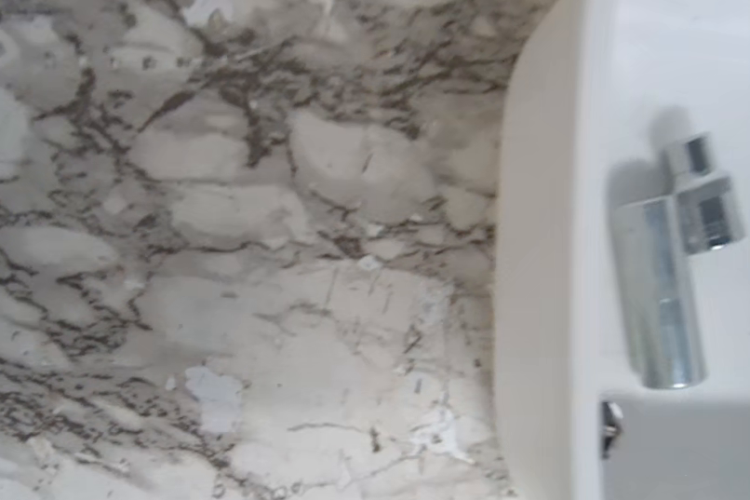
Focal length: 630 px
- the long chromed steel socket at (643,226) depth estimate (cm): 17
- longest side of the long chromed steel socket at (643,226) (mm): 49
